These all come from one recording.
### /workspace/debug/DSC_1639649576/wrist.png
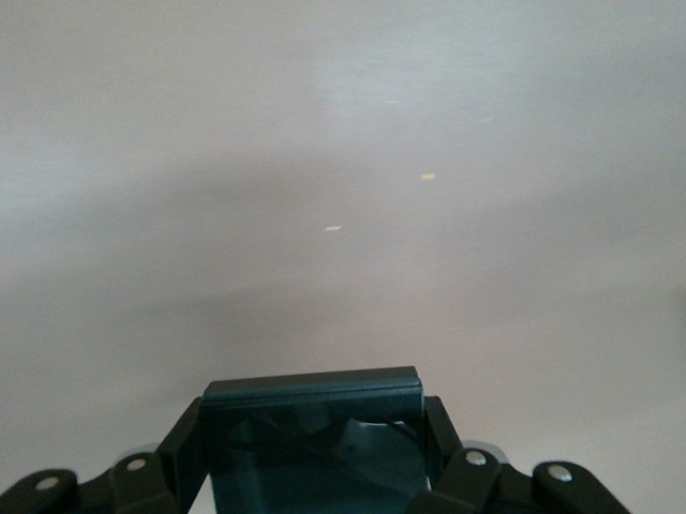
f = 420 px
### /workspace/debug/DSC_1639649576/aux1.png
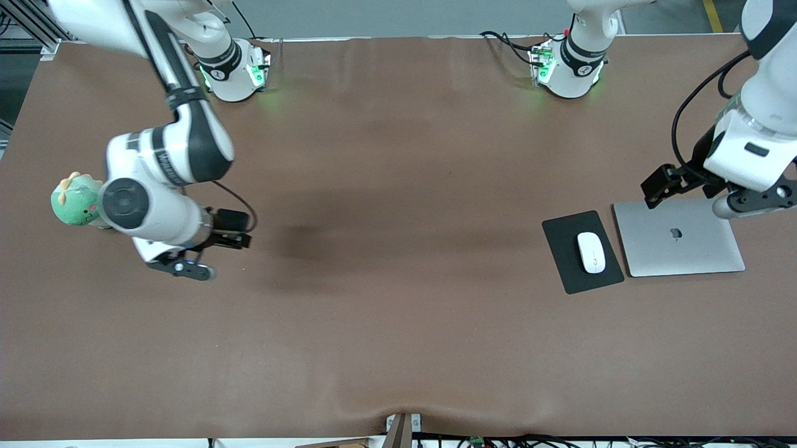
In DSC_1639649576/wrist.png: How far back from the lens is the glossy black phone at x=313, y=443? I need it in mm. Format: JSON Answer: {"estimate_mm": 136}
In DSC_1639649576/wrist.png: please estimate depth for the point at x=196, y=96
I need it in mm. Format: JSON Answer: {"estimate_mm": 294}
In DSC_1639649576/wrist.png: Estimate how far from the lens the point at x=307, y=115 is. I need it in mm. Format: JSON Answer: {"estimate_mm": 302}
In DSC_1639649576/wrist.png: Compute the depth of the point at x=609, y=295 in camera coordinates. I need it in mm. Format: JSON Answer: {"estimate_mm": 362}
